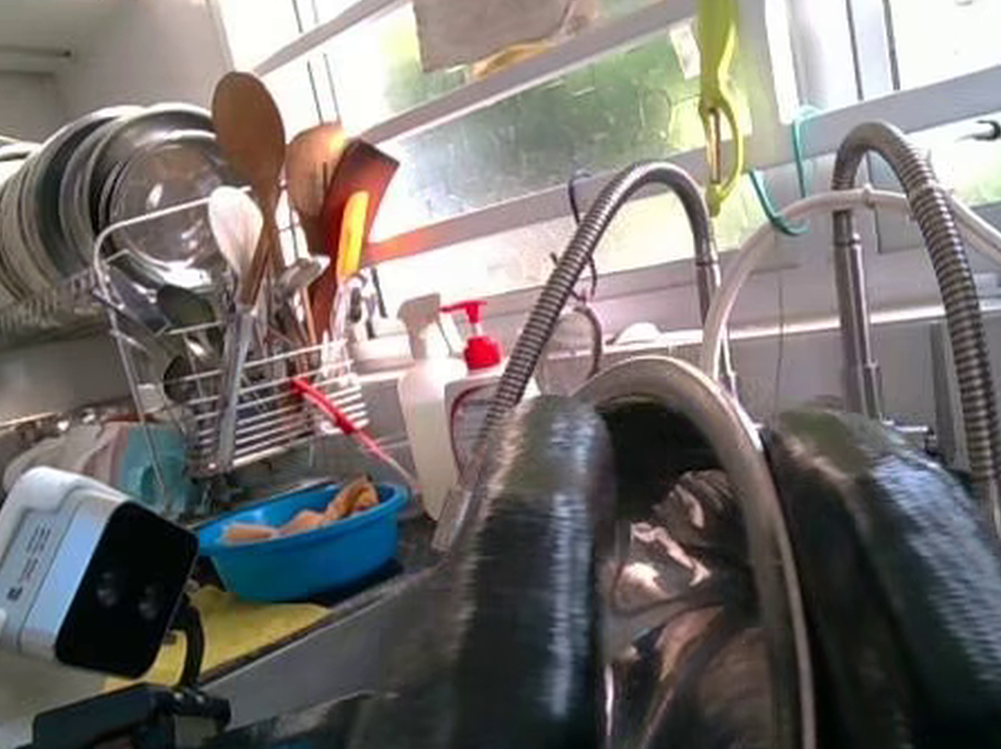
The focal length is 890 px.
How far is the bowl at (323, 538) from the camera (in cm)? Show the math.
Physical span ≈ 13.5 cm
Edge pixels: (215, 564), (397, 522)
Apparent span = √((397 - 215)² + (564 - 522)²) = 187 px
Distance from the camera = focal length × physical span / apparent span = 890 × 13.5 / 187 = 64.3 cm
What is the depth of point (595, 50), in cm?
66.3
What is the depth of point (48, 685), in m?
0.21
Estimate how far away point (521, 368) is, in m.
0.45
